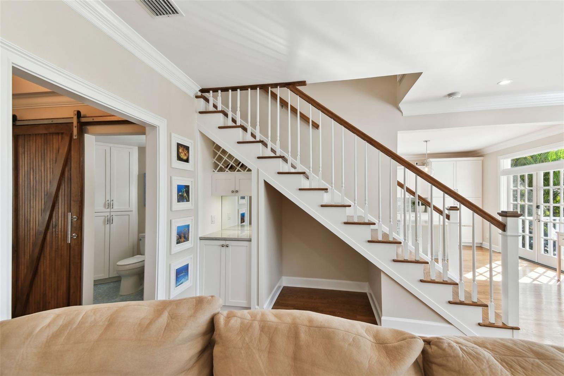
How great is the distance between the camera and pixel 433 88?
263 cm

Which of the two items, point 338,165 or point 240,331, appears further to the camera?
point 338,165

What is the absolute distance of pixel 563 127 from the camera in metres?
3.70

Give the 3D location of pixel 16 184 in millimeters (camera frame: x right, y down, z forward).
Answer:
(-2601, -36, 2279)

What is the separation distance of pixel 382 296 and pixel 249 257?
1.42 meters

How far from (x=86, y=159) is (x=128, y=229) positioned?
1757 mm

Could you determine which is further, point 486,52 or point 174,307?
point 486,52

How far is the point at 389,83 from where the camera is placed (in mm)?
3100

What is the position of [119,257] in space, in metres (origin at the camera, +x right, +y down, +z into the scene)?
(-2.57, 1.09, 3.67)

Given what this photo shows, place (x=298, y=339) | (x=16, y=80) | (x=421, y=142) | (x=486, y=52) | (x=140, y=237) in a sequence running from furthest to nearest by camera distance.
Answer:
(x=421, y=142) > (x=140, y=237) > (x=16, y=80) > (x=486, y=52) > (x=298, y=339)

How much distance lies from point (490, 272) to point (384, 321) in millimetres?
1042

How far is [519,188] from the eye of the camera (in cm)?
488

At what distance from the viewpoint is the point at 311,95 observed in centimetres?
339

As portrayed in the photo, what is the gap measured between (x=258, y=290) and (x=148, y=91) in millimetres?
2225

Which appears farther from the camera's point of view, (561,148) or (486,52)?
(561,148)

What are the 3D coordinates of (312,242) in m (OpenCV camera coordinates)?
(0.45, 0.79, 3.40)

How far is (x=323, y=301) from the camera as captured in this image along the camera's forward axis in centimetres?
291

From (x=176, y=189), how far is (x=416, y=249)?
2.39m

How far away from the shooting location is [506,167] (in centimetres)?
523

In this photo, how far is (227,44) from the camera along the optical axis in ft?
6.40

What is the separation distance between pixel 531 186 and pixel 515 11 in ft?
15.2

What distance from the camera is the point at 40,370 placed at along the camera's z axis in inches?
32.1

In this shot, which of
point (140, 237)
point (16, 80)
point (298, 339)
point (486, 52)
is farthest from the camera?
point (140, 237)
